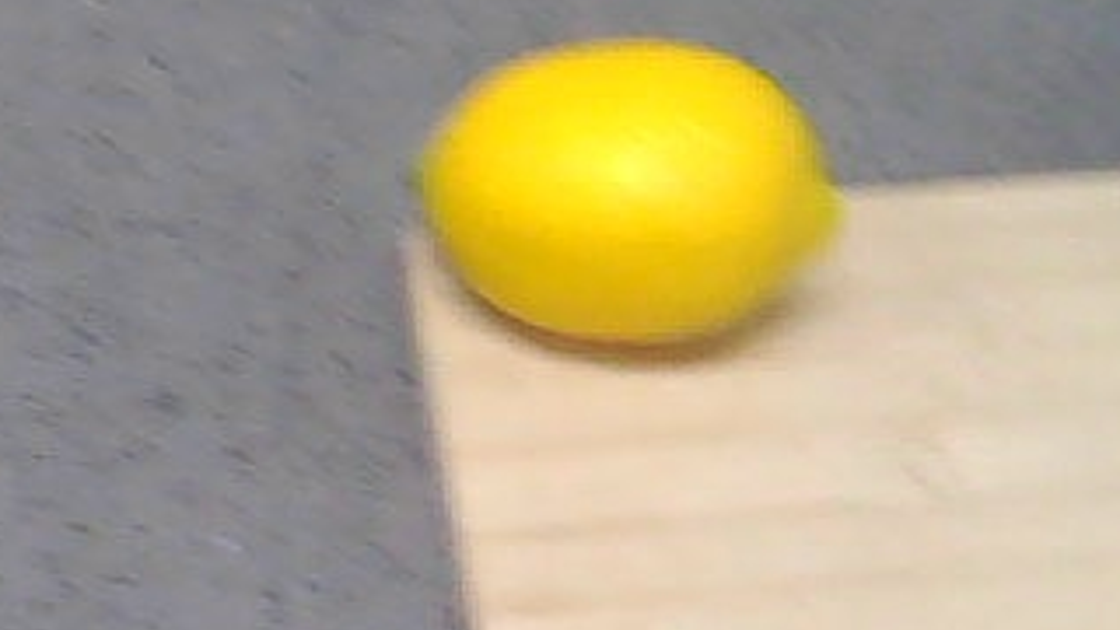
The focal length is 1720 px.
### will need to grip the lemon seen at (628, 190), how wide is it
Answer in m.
0.088

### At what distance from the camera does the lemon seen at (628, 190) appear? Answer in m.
0.351

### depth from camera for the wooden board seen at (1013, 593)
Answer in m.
0.349

